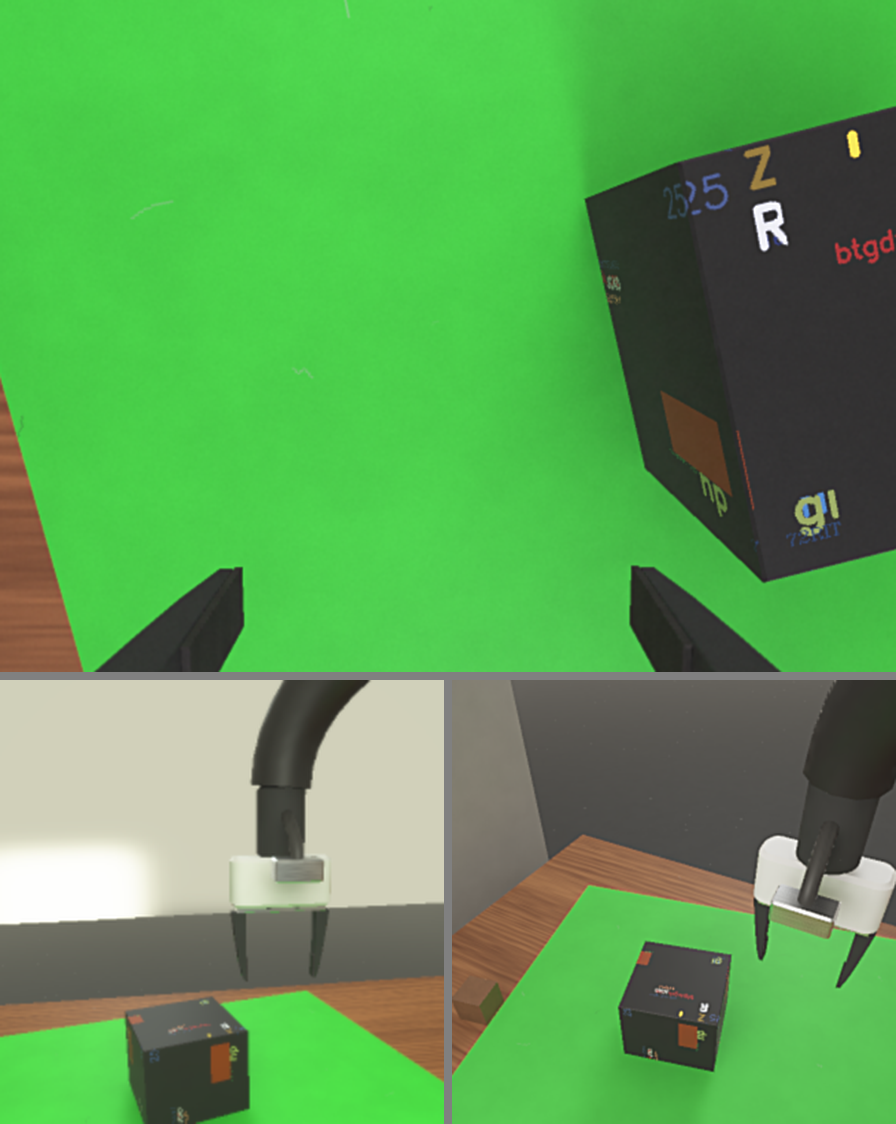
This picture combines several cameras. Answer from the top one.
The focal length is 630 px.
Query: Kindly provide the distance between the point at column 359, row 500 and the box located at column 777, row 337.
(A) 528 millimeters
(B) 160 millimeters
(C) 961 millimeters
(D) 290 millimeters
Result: (B) 160 millimeters
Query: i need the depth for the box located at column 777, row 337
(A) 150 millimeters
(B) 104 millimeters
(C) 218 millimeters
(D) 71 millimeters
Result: (A) 150 millimeters
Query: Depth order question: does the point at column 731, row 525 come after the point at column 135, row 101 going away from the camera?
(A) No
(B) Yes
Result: (A) No
